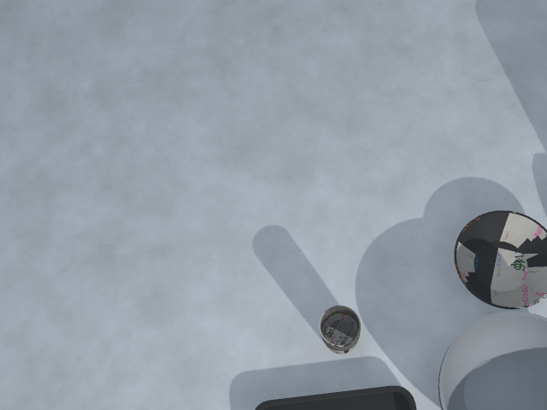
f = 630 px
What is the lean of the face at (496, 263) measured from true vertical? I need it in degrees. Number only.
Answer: 90
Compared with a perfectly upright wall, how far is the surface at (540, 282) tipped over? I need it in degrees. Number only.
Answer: 39
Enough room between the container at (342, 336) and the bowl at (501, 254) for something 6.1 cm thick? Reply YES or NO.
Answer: YES.
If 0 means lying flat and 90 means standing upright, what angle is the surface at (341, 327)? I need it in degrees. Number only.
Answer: 0
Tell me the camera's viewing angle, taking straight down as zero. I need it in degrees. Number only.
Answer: 22
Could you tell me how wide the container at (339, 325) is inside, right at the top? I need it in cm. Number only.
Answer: 3.5
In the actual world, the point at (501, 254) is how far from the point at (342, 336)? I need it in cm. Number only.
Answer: 18.0
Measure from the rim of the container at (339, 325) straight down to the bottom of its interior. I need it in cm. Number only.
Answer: 6.3
